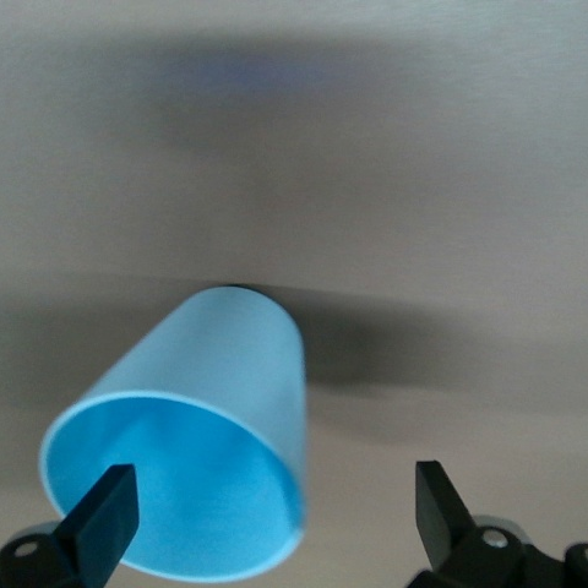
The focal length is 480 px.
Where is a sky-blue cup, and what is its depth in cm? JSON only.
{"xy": [228, 489], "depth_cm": 17.5}
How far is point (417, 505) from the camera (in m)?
0.145
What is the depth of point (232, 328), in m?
0.164
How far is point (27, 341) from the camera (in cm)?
21.8
